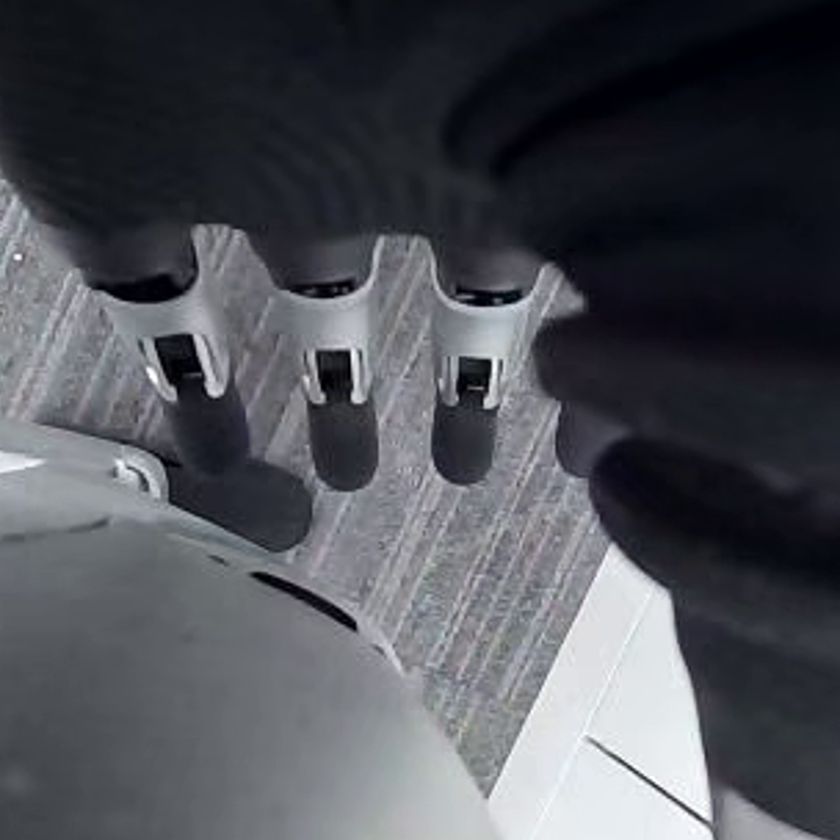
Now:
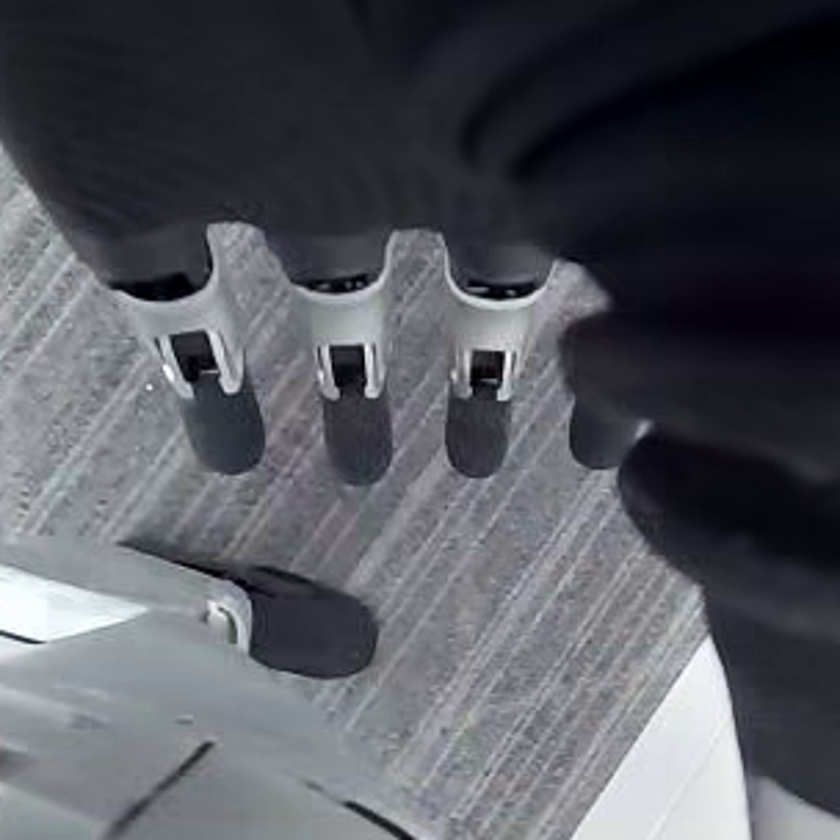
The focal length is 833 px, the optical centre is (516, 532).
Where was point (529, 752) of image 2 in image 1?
[491, 590]
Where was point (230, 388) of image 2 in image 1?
on the gripper
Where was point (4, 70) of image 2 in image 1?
on the gripper
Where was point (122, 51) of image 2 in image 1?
on the gripper
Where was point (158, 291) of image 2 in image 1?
on the gripper
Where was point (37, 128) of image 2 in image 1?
on the gripper
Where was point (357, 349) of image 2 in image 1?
on the gripper
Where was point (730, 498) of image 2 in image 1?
on the gripper
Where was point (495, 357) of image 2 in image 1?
on the gripper
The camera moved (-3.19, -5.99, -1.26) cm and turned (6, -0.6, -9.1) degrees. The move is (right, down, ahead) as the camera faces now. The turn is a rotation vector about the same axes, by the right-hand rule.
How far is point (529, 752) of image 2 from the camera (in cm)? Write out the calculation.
In image 1: (491, 590)
Lens distortion: small
Without the rotation = (491, 590) rotated by (-6, 0.6, 9.1) degrees = (483, 674)
Disparity in y = 674 − 752 = -78 px
Pixels from centre = 674 − 532 = 142 px
Depth = (focal length × move down − pixels from centre × move ahead) ÷ disparity = (833 × (-5.99) − 142 × (-1.26)) ÷ (-78) = (-4989.67 − (-178.92)) ÷ (-78) = -4810.75 ÷ (-78) = 61.7 cm
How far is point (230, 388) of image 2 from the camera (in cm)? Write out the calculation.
In image 1: it moves with the camera, so can't triangulate
Depth ≈ 18.1 cm
